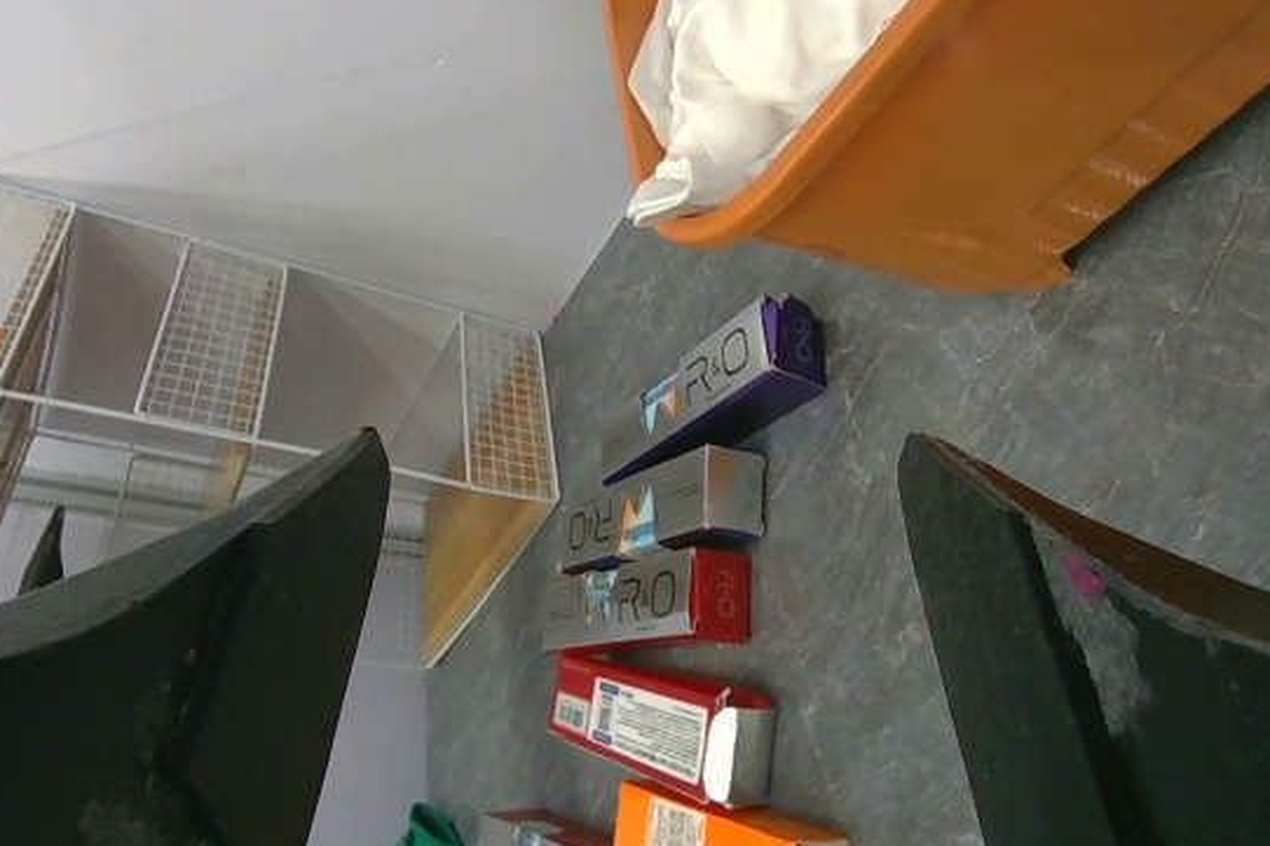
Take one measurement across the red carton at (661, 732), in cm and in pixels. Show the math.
Actual size ≈ 5.4 cm
Opposite edges: (654, 778), (672, 674)
Apparent size = sqrt((672 - 654)^2 + (778 - 674)^2) = 106 px
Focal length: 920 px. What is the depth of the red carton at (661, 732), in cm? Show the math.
Distance from the camera = focal length * actual size / apparent size = 920 * 5.4 / 106 = 46.9 cm
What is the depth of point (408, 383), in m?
0.918
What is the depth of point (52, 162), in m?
0.679
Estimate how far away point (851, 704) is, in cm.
43.2
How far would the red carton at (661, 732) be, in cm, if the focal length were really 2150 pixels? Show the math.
Distance from the camera = focal length * actual size / apparent size = 2150 * 5.4 / 106 = 109.5 cm
